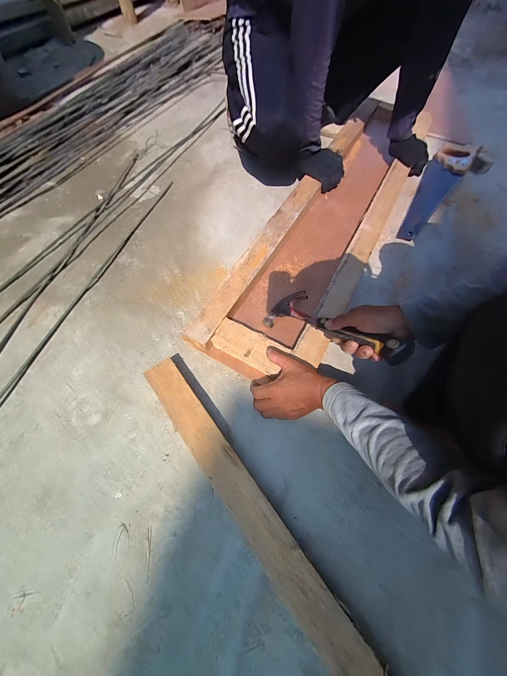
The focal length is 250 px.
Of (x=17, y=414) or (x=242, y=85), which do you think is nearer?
(x=17, y=414)

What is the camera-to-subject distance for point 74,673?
0.32m

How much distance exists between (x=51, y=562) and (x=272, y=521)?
0.33 m

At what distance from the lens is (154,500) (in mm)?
411

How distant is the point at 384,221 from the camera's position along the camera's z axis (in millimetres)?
667

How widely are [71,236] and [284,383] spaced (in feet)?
2.33

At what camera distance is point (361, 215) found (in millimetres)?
726

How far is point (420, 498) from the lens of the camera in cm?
24.2

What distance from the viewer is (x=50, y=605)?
34.8cm

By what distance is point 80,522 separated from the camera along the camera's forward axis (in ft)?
1.29

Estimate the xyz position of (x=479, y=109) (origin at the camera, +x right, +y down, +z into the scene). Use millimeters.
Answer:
(1036, -1047, 1156)

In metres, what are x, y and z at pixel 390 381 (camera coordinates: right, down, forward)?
(0.269, 0.085, 0.493)

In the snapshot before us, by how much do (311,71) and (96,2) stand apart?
186.3 cm

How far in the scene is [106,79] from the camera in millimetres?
1131

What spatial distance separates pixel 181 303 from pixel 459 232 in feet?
2.66

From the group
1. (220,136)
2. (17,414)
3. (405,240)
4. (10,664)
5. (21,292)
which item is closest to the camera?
(10,664)

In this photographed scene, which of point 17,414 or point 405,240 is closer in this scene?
point 17,414

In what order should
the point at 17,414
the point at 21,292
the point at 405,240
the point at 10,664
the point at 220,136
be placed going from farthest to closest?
the point at 220,136, the point at 405,240, the point at 21,292, the point at 17,414, the point at 10,664

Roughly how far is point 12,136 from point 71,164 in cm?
23.3

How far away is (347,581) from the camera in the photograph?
37.2 centimetres

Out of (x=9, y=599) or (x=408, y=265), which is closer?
(x=9, y=599)

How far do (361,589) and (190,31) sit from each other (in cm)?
235.0

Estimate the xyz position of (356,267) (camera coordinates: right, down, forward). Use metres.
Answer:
(0.239, -0.164, 0.586)
